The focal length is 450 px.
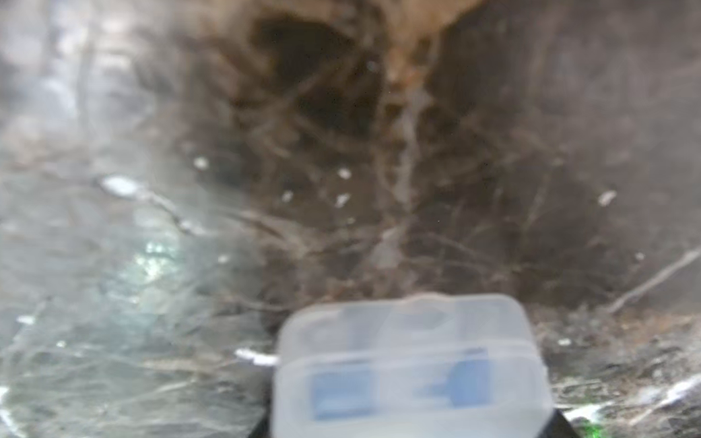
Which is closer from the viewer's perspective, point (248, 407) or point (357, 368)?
point (357, 368)

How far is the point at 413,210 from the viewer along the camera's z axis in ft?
0.198

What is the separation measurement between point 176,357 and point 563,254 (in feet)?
0.215

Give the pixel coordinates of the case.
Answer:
(409,404)

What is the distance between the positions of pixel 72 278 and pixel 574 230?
0.231 feet

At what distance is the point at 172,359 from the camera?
82 millimetres

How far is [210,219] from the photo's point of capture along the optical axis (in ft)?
0.196

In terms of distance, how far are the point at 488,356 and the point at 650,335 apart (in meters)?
0.045

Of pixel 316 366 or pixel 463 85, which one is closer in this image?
pixel 463 85

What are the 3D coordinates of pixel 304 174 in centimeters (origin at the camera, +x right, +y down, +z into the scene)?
(-0.5, -0.5, 5.5)

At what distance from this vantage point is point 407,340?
0.070 m

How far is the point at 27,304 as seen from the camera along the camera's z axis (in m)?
0.070

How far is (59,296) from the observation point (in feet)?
0.227

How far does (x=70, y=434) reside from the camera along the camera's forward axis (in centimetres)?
10.0

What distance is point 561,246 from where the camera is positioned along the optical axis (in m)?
0.067

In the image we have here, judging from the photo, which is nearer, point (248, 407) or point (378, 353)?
point (378, 353)

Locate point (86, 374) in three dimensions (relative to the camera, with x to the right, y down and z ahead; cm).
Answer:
(-4.3, 2.4, 8.4)

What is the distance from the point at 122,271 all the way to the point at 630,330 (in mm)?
90
